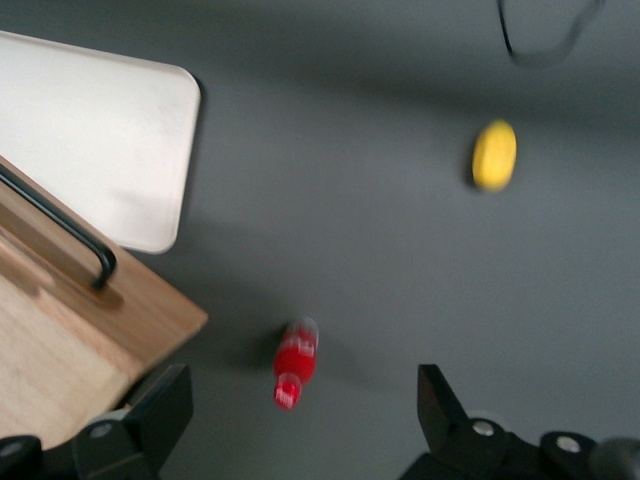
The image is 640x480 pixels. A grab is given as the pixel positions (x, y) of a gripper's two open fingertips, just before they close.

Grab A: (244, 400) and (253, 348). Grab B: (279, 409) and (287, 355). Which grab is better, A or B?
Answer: B

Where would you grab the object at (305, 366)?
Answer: [[263, 371], [316, 385]]

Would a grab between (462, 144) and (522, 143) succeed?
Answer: Yes

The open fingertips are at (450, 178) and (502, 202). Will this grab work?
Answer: No

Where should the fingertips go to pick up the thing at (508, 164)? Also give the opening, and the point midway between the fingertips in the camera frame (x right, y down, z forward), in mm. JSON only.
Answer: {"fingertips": [[483, 126], [499, 189]], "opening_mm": 90, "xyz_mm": [235, -116, 540]}

